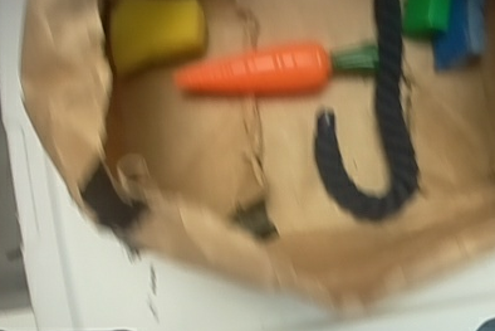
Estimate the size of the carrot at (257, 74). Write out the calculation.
Real size ≈ 9.5 cm
Opposite edges: (178, 86), (332, 64)
Size in the image = √((332 − 178)² + (86 − 64)²) = 156 px
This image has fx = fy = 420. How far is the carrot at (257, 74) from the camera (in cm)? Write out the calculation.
Depth = focal length × real size ÷ size in the image = 420 × 9.5 ÷ 156 = 25.6 cm
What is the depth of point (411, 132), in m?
0.270
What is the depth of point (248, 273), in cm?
15.6
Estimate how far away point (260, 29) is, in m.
0.270
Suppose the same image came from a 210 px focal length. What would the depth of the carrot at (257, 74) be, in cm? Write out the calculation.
Depth = focal length × real size ÷ size in the image = 210 × 9.5 ÷ 156 = 12.8 cm
